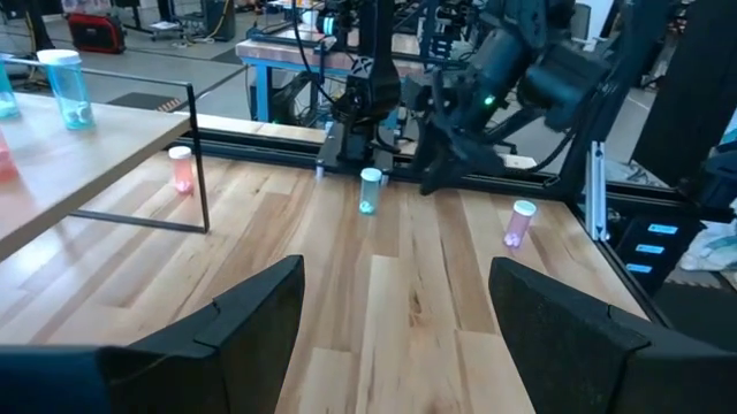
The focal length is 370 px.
- up or down in the image to move the gripper toward the white cap seen at x=52, y=56?
- Up.
- Relative to where the white cap seen at x=52, y=56 is, is the pink bottle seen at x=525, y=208 closer to the lens or farther from it?
- Farther.
- Toward which side of the frame must the pink bottle be moved to get to the white cap seen at x=52, y=56? Say left or right.
- Left.
